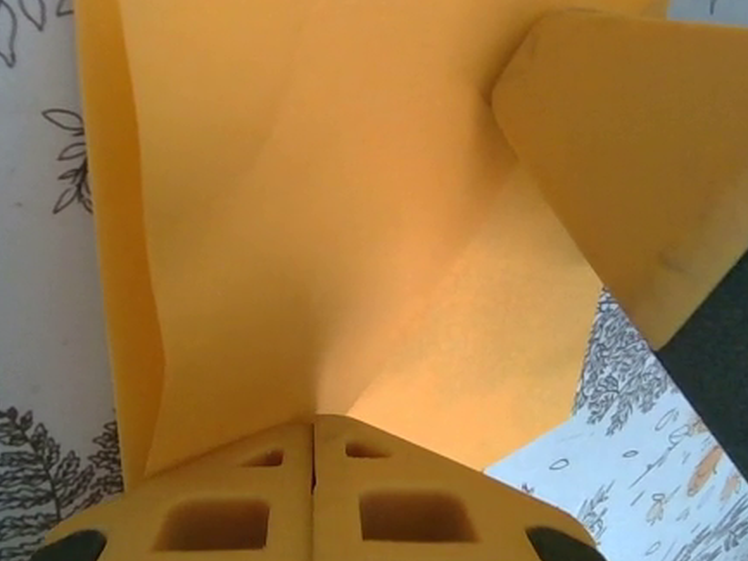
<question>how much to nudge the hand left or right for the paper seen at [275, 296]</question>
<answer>0.5 centimetres to the left.</answer>
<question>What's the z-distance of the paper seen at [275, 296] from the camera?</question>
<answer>8.4 centimetres.</answer>
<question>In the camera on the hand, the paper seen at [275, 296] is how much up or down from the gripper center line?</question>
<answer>2.5 centimetres up.</answer>
